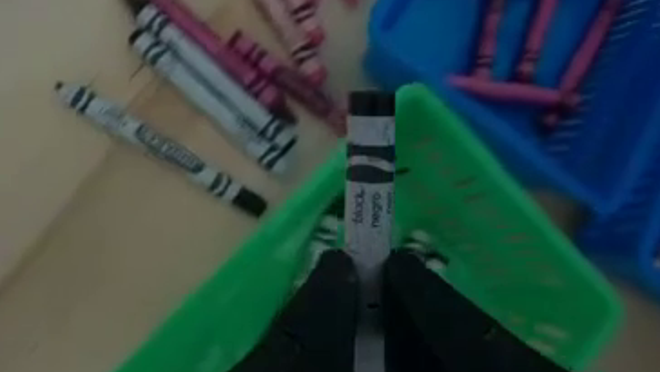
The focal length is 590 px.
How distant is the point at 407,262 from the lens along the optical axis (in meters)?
0.100

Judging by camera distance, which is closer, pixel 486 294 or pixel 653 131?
pixel 653 131

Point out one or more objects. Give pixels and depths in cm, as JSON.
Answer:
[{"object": "green tray", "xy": [508, 247], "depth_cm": 22.6}]

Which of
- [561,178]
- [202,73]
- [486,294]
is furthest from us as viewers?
[486,294]

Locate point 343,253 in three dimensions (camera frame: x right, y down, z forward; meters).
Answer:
(0.002, 0.012, 0.104)

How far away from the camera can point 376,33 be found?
19.4 cm

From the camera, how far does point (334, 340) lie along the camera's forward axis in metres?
0.071

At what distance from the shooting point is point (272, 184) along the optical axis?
0.784 ft

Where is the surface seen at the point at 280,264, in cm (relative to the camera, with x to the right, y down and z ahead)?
(-2.0, 3.1, 23.1)

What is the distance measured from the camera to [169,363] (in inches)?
7.91

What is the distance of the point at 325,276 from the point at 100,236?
15.4 centimetres

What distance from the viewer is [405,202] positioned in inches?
9.70

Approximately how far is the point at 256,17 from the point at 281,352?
19.9 cm

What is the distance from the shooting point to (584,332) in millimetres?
209

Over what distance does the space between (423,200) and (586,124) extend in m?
0.079

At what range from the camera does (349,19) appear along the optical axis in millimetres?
254

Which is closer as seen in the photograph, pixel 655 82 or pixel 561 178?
pixel 561 178
